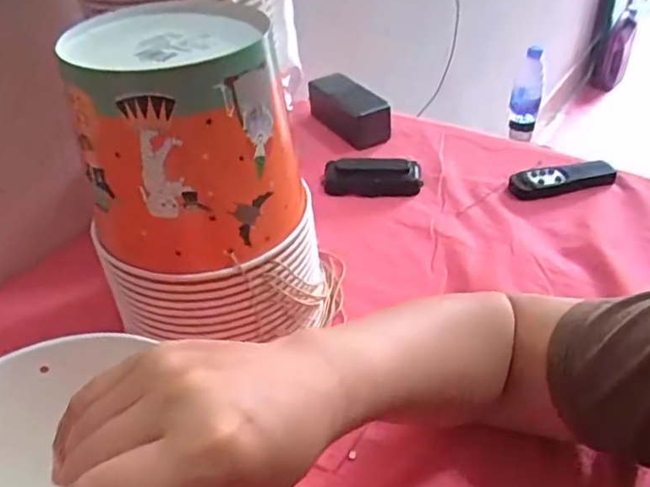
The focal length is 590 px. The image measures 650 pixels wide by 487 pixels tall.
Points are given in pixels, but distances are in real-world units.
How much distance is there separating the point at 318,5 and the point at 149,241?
83.6 centimetres

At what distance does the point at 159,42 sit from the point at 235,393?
0.264m

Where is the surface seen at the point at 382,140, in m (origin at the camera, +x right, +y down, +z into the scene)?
(0.074, -0.132, 0.750)

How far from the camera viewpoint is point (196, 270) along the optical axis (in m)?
0.384

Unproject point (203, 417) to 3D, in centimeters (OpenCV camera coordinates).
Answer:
(-4.0, 5.6, 19.1)

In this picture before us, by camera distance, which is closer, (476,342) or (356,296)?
(476,342)

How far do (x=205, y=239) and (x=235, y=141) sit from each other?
0.066m

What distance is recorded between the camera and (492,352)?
35.4cm

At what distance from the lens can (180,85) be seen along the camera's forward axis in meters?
0.324

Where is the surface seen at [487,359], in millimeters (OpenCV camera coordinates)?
(98, 70, 351)

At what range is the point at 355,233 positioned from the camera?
0.601m

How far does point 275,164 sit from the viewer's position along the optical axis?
386mm

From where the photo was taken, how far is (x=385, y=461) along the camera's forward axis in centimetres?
38.6

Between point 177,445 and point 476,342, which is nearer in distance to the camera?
point 177,445

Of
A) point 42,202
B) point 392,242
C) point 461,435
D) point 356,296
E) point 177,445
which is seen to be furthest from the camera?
point 42,202

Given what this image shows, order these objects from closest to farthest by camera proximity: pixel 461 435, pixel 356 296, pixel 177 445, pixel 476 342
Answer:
pixel 177 445 → pixel 476 342 → pixel 461 435 → pixel 356 296

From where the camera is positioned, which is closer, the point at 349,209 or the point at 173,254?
the point at 173,254

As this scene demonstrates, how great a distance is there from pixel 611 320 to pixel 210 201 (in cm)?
24.6

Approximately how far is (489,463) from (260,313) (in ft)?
0.609

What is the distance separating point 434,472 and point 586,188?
38.9cm

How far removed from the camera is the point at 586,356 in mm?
326

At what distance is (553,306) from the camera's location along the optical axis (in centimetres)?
38.7

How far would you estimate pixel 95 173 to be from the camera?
14.54 inches
